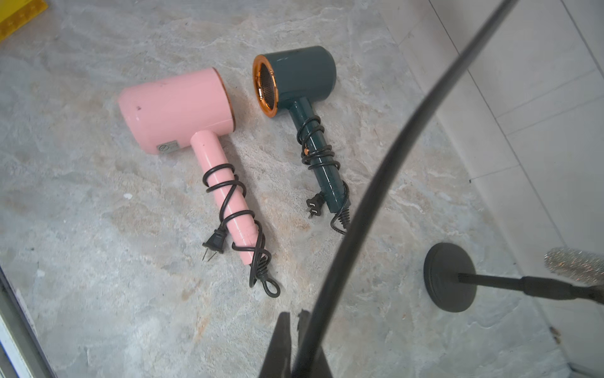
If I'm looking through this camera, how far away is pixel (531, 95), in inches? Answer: 14.3 in.
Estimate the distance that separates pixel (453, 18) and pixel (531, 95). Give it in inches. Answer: 7.4 in.
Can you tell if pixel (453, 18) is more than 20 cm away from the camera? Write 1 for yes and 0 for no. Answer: 1
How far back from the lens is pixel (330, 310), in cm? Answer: 8.2 cm.
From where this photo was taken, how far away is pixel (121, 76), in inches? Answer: 11.6 in.
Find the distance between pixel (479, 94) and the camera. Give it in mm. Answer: 416 mm.
